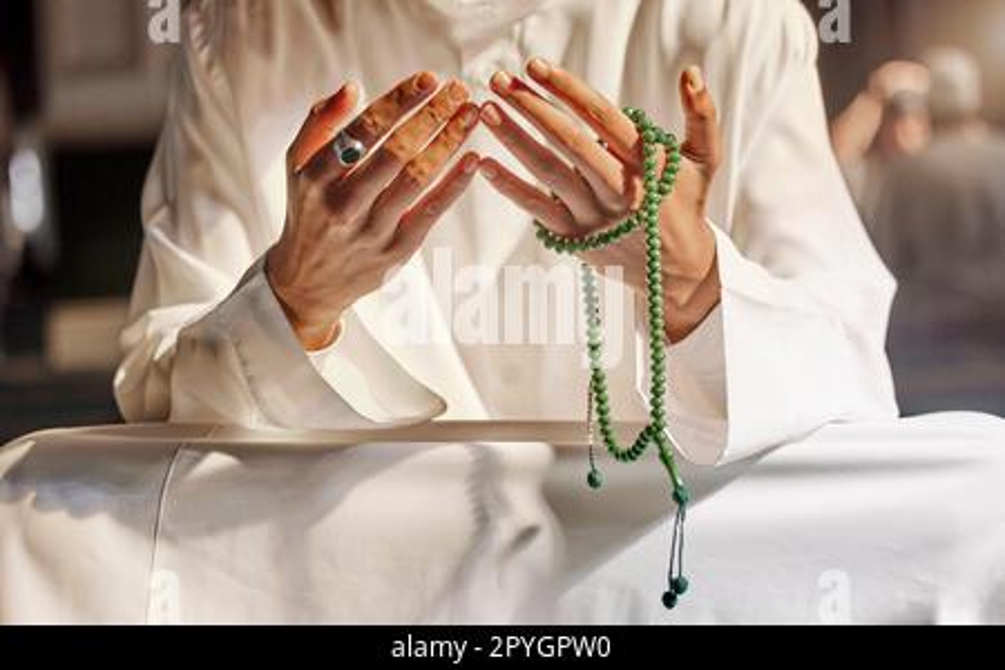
| camera-nearest of the beaded tassel at column 657, row 333 and the surface at column 456, row 1 | the beaded tassel at column 657, row 333 |
| camera-nearest of the surface at column 391, row 467 and the surface at column 135, row 157 | the surface at column 391, row 467 |
| depth at the surface at column 936, row 27 | 2.58 m |
| d(the surface at column 456, row 1, the beaded tassel at column 657, row 333) | 0.47 m |
| true distance the surface at column 135, row 157 to the surface at column 391, row 467 | 0.98 m |
